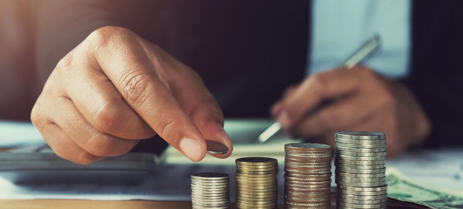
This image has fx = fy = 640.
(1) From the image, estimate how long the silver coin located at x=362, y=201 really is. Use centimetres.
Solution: 2.5 cm
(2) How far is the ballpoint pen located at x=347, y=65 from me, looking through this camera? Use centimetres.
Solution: 54.2 cm
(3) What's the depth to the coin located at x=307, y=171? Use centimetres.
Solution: 32.3 cm
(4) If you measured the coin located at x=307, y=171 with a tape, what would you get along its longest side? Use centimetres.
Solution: 2.3 cm
